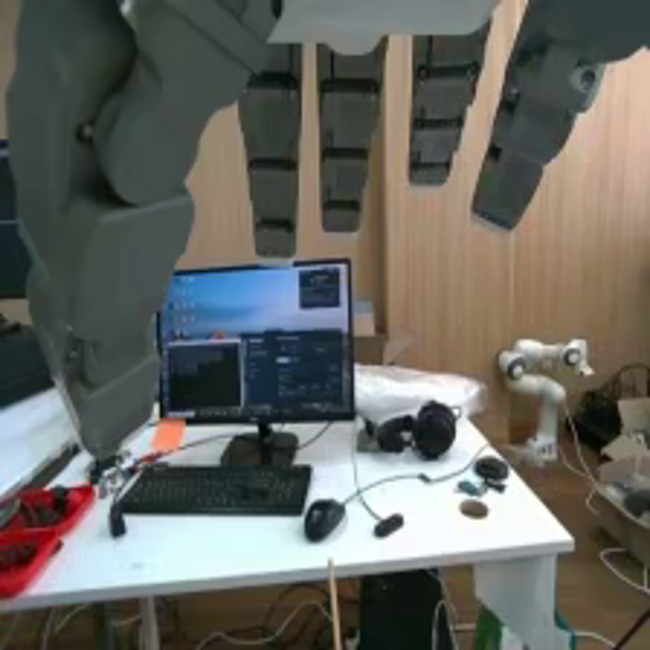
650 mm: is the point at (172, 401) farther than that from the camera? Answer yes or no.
yes
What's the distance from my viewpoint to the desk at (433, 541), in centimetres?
It's 75.4 cm away.
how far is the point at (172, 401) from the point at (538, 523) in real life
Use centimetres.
About 90.2 cm.
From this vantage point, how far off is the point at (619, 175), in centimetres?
261.0 cm, roughly.
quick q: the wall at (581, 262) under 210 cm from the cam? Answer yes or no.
no
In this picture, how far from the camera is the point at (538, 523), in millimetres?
The depth is 777 mm.
